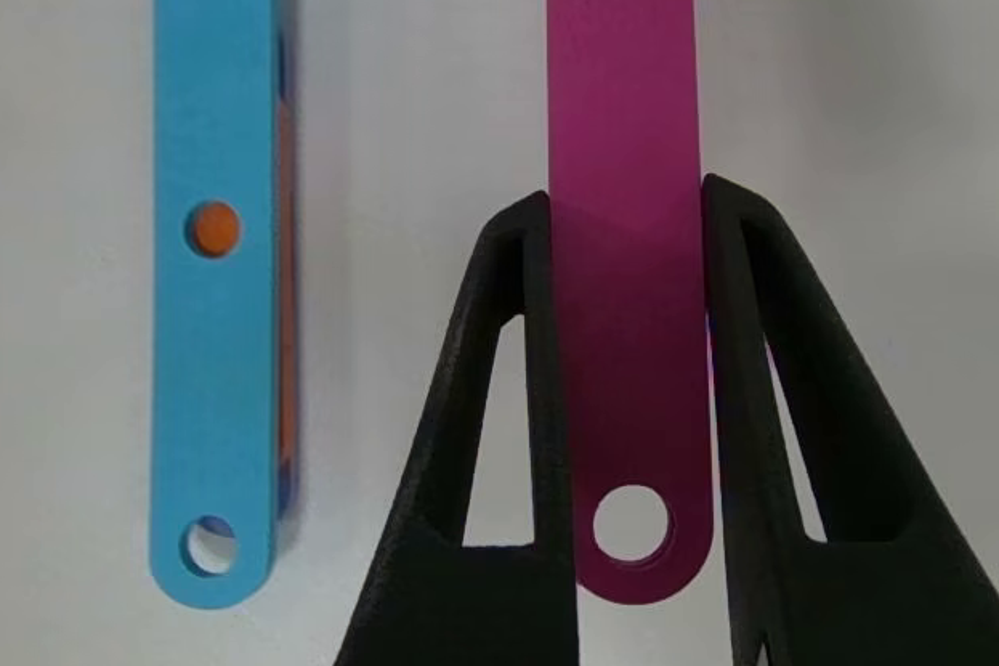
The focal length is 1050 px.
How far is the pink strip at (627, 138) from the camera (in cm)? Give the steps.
Actual size ~ 1.8 cm
Endpoints: (548, 142), (697, 136)
Size in the image = sqrt((697 - 548)**2 + (142 - 136)**2) = 149 px
Depth = focal length * actual size / size in the image = 1050 * 1.8 / 149 = 12.7 cm
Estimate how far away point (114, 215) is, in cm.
18.1
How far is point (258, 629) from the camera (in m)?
0.174
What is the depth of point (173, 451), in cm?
16.6
